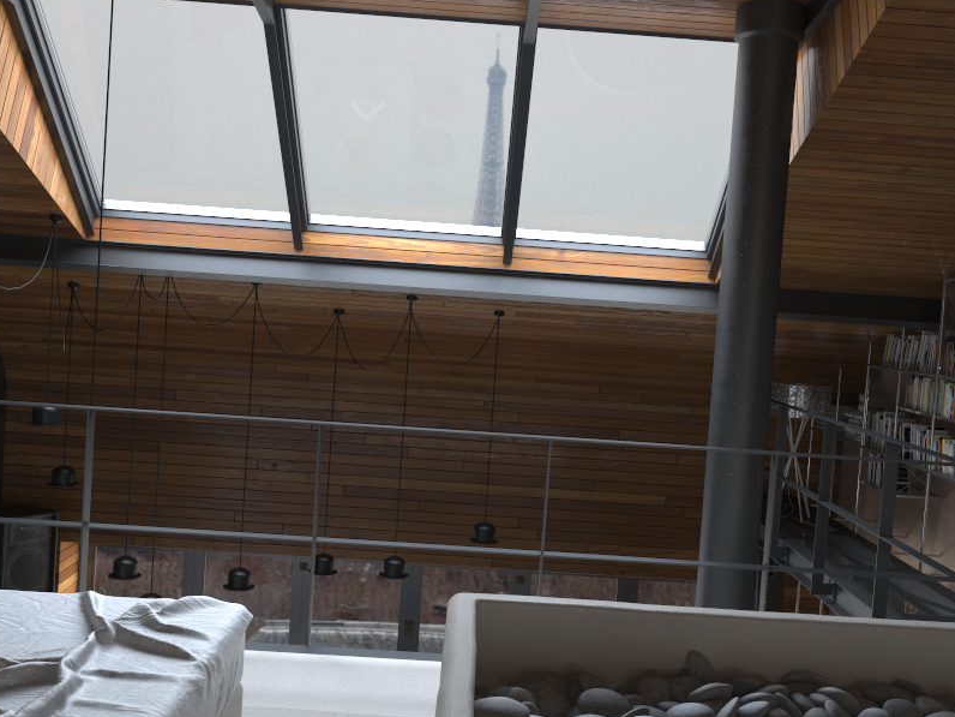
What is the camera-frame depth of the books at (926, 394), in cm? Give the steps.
Opposite edges: (905, 394), (942, 394)
True size parallel to the image plane ≈ 23.7 cm
Size in the image = 942 - 905 = 37 px
Focal length ≈ 1060 px
Distance = focal length · true size / size in the image = 1060 · 23.7 / 37 = 679.0 cm
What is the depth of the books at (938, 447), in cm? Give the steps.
Opposite edges: (935, 428), (937, 471)
True size parallel to the image plane ≈ 26.7 cm
Size in the image = √((937 - 935)² + (471 - 428)²) = 43 px
Distance = focal length · true size / size in the image = 1060 · 26.7 / 43 = 658.2 cm
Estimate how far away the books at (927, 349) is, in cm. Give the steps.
Opposite edges: (930, 332), (923, 370)
True size parallel to the image plane ≈ 25.1 cm
Size in the image = √((930 - 923)² + (370 - 332)²) = 39 px
Distance = focal length · true size / size in the image = 1060 · 25.1 / 39 = 682.2 cm
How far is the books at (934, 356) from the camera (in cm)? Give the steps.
Opposite edges: (933, 333), (934, 372)
True size parallel to the image plane ≈ 24.2 cm
Size in the image = √((934 - 933)² + (372 - 333)²) = 39 px
Distance = focal length · true size / size in the image = 1060 · 24.2 / 39 = 657.7 cm
